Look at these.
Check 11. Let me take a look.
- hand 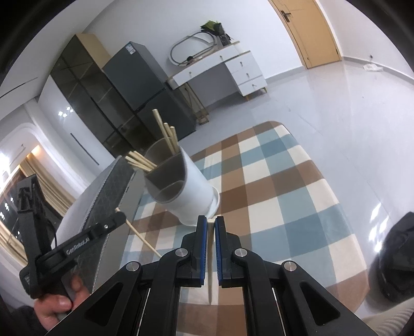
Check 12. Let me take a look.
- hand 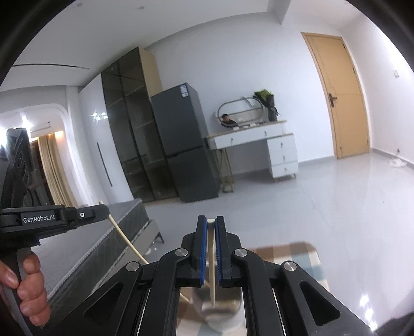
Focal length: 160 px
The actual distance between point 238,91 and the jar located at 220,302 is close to 7.3 feet.
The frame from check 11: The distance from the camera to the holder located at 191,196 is 1.0 feet.
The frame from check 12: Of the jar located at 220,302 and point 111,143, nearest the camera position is the jar located at 220,302.
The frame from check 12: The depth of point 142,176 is 6.9 feet.
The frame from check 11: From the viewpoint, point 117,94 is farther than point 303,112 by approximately 1.6 feet.
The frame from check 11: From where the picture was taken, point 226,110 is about 6.0 feet away.
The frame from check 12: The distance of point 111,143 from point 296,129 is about 8.9 feet.
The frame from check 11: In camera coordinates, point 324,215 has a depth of 0.7 feet.
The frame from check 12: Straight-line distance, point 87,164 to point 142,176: 3.7 feet.
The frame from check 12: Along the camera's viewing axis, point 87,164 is 6.8 feet out.
